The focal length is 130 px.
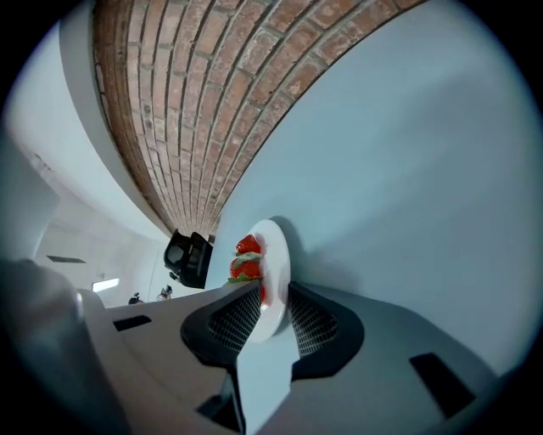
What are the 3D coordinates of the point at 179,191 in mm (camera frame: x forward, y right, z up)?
(738, -624, 180)

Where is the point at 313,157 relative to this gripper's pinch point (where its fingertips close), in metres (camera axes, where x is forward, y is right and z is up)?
(0.042, 0.059, 0.130)

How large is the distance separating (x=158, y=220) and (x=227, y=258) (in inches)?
62.36

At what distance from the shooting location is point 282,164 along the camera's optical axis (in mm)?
223

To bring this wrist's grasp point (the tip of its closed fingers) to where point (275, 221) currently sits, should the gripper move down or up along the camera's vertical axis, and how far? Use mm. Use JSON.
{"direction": "up", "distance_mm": 49}

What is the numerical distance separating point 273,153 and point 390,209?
27.2 cm

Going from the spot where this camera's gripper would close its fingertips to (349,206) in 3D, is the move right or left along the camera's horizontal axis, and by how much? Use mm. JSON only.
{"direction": "right", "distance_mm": 67}

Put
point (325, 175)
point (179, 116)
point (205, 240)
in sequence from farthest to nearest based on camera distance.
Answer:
point (205, 240)
point (179, 116)
point (325, 175)

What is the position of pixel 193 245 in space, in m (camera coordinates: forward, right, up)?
(0.912, -0.634, -0.212)

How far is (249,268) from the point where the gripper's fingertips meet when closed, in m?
0.05

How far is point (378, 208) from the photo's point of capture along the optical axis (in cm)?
7.1

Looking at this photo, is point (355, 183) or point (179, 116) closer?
point (355, 183)

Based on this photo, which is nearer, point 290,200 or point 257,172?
point 290,200

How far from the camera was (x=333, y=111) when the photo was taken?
0.13 metres

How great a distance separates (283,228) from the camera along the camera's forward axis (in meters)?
0.16

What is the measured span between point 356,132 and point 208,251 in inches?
48.40

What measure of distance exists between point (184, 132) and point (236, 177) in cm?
28.8

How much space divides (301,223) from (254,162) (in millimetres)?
362

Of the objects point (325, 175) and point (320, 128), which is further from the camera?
point (320, 128)

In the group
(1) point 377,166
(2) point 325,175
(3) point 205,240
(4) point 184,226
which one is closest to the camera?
(1) point 377,166

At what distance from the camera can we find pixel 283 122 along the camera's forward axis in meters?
0.29

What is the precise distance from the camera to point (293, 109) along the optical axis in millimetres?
266

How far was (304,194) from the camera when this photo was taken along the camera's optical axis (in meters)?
0.14

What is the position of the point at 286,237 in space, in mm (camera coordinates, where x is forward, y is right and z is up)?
(151, 17, -23)

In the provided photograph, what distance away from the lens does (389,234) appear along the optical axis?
0.06 metres

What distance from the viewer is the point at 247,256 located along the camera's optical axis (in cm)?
15.5

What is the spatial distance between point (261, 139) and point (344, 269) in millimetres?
435
